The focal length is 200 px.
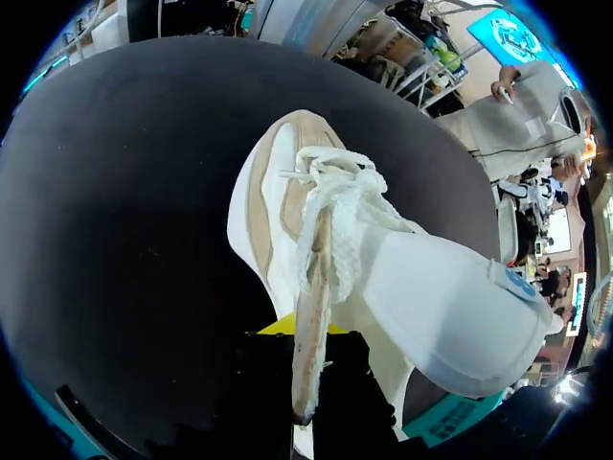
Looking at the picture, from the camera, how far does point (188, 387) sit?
12.6cm

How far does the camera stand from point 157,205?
14.5 cm

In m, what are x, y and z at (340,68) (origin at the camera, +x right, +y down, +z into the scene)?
(0.064, -0.294, 0.264)

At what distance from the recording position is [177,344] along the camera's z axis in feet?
0.435

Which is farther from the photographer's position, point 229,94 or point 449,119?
point 449,119

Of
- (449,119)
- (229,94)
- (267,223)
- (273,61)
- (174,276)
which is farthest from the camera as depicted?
(449,119)

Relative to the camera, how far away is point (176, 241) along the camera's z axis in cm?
14.8

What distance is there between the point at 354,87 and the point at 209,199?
290 mm

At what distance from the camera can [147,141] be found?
5.67 inches

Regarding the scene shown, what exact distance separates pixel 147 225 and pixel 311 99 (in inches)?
9.56

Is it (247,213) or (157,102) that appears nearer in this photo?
(247,213)

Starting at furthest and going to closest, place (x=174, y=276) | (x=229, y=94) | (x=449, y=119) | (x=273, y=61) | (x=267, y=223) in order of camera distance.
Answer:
1. (x=449, y=119)
2. (x=273, y=61)
3. (x=229, y=94)
4. (x=174, y=276)
5. (x=267, y=223)

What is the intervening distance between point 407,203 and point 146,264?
316mm

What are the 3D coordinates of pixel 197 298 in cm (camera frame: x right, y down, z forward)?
(-9.0, 5.3, 14.8)

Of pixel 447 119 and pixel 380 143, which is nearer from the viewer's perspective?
pixel 380 143

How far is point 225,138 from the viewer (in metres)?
0.177

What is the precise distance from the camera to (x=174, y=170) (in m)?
0.154

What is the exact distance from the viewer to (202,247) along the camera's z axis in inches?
6.15

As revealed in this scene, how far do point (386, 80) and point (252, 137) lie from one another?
1820 mm

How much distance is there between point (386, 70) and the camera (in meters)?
1.177

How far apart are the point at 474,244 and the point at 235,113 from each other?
51.9 centimetres

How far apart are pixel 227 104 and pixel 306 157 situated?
0.516 ft

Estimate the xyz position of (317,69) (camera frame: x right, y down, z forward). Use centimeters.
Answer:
(2.1, -26.3, 24.3)
